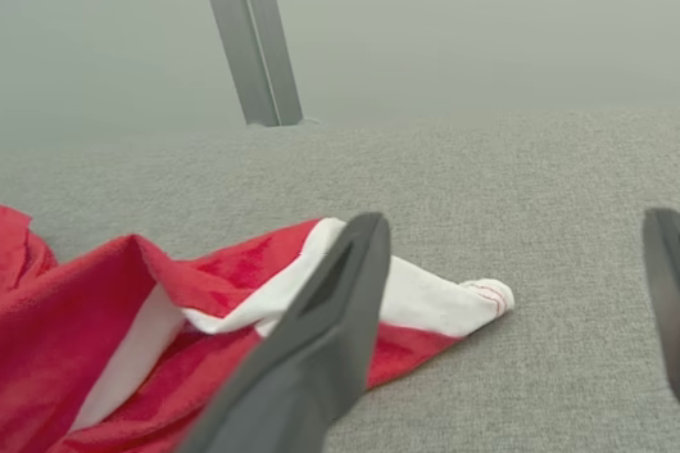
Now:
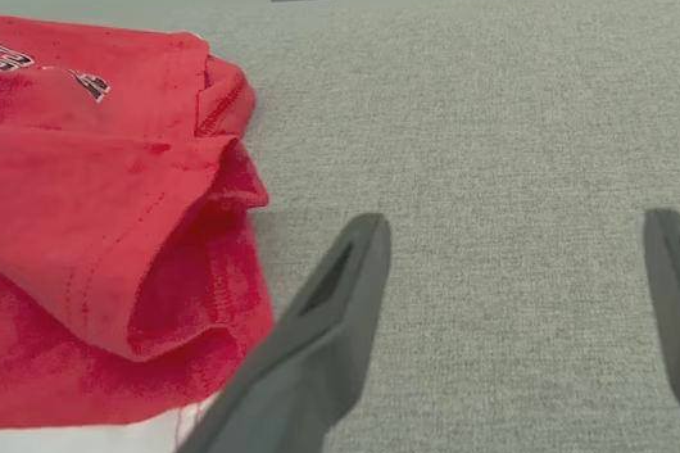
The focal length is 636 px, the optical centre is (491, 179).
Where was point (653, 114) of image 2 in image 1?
[577, 233]
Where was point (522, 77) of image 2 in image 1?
[467, 201]
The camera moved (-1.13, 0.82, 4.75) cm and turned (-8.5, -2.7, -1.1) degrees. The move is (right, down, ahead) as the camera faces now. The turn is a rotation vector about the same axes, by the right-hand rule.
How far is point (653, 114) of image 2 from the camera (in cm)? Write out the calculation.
In image 1: (577, 233)
Lens distortion: small
With the camera's turn undone = (577, 233) rotated by (8.5, 2.7, 1.1) degrees = (607, 140)
Parallax in x = 607 - 653 = -46 px
Pixels from centre = 607 - 491 = 116 px
Depth = (focal length × move right - pixels from centre × move ahead) / parallax = (636 × (-1.13) - 116 × 4.75) / (-46) = (-718.68 - 551) / (-46) = -1269.68 / (-46) = 27.6 cm
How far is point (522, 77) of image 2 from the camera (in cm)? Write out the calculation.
In image 1: (467, 201)
Lens distortion: small
With the camera's turn undone = (467, 201) rotated by (8.5, 2.7, 1.1) degrees = (497, 106)
Parallax in y = 106 - 77 = 29 px
Pixels from centre = 106 - 179 = -73 px
Depth = (focal length × move down - pixels from centre × move ahead) / parallax = (636 × 0.82 - (-73) × 4.75) / 29 = (521.52 - (-346.75)) / 29 = 868.27 / 29 = 29.9 cm
